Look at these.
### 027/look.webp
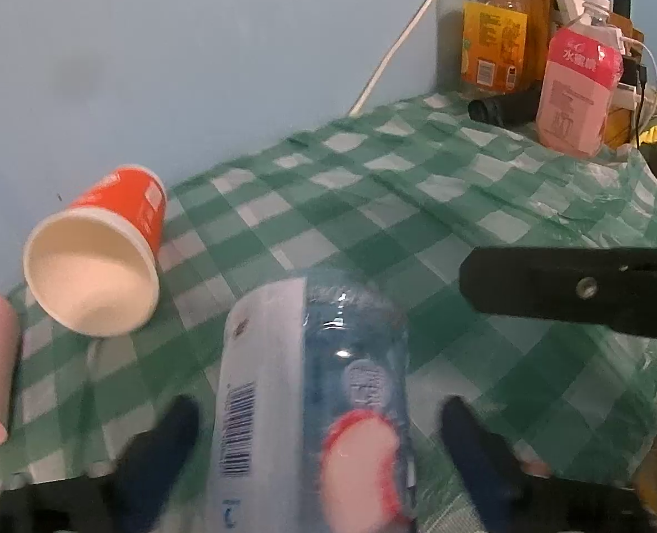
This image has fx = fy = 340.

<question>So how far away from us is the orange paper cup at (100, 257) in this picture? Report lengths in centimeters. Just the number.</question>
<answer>19.5</answer>
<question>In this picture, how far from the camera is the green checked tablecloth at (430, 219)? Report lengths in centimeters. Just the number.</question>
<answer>23.3</answer>
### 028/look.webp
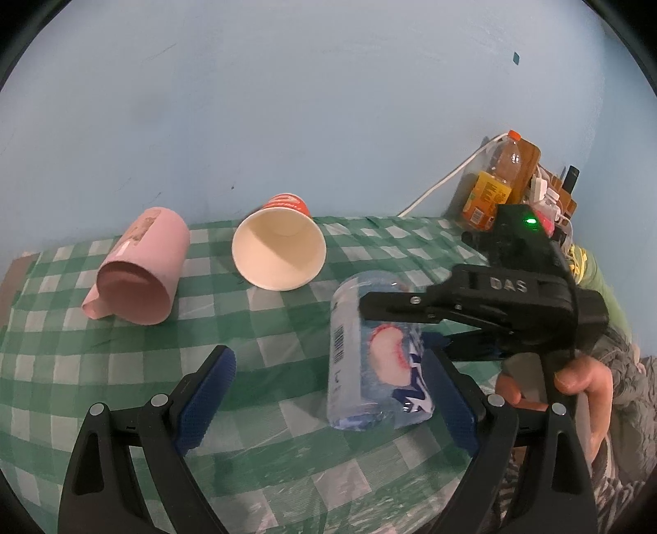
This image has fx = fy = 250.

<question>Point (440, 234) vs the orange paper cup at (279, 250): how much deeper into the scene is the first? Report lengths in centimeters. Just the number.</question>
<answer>17.1</answer>
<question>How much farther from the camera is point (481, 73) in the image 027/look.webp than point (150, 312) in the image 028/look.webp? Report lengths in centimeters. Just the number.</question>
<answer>17.8</answer>
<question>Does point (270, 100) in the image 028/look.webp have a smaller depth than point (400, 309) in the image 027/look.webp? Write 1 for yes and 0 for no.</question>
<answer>0</answer>
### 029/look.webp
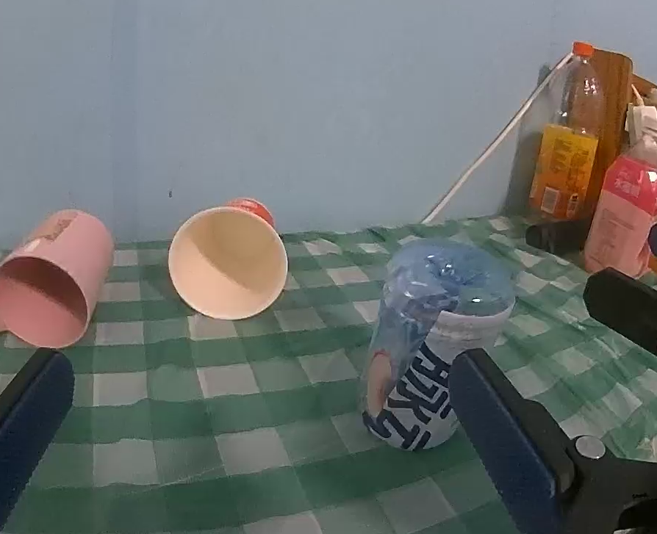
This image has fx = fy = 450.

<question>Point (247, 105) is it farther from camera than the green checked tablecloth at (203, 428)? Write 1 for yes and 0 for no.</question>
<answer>1</answer>
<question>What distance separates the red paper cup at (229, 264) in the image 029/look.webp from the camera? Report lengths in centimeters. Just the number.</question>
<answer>37.5</answer>
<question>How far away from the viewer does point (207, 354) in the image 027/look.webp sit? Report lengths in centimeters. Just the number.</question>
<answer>17.1</answer>
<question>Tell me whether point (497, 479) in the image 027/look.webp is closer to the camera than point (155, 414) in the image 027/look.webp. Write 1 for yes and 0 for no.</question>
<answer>1</answer>
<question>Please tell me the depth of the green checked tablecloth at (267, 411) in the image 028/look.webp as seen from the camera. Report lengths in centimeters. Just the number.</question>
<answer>16.2</answer>
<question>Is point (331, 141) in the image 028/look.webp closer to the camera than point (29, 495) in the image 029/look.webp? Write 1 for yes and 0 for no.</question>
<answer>0</answer>
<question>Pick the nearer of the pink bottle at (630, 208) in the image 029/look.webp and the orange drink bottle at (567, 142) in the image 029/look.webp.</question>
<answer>pink bottle</answer>
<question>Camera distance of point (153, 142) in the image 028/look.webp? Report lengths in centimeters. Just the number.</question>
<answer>21.7</answer>
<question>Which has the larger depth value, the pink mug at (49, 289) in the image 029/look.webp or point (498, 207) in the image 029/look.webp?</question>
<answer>point (498, 207) in the image 029/look.webp</answer>
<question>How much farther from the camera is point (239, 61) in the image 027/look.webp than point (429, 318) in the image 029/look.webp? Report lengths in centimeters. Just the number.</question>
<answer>6.3</answer>
